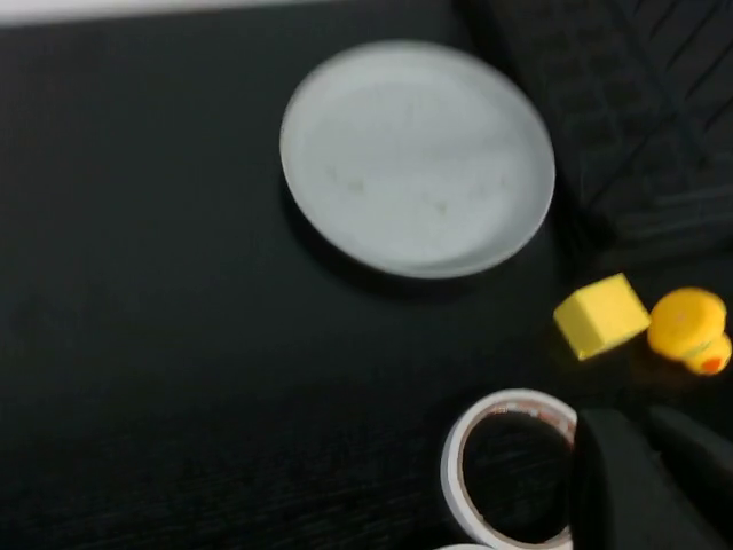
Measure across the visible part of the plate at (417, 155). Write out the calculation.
Physical size ≈ 19.6 cm
Edges: (281, 160), (553, 160)
Apparent size = 553 - 281 = 272 px
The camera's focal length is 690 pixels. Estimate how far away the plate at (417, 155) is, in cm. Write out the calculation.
Depth = focal length * physical size / apparent size = 690 * 19.6 / 272 = 49.7 cm
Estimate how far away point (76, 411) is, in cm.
39.1
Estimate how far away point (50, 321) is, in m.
0.41
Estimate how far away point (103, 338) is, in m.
0.41
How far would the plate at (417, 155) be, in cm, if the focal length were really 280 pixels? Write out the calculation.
Depth = focal length * physical size / apparent size = 280 * 19.6 / 272 = 20.2 cm
